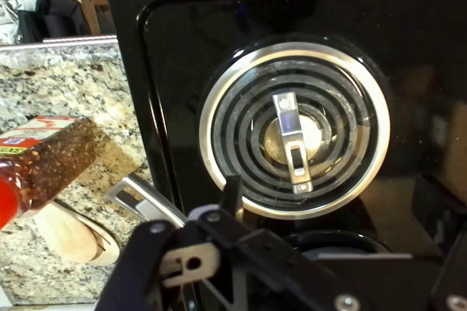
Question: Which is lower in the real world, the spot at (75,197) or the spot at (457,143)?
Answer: spot at (75,197)

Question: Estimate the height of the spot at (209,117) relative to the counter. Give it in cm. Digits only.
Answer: 6.8

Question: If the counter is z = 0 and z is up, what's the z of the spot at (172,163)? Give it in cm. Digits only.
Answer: 5.6

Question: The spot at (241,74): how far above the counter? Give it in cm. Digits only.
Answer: 6.8

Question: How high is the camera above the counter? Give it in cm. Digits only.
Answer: 34.7

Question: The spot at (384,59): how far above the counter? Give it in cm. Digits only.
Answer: 5.5

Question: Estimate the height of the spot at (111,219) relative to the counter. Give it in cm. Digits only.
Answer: 0.0

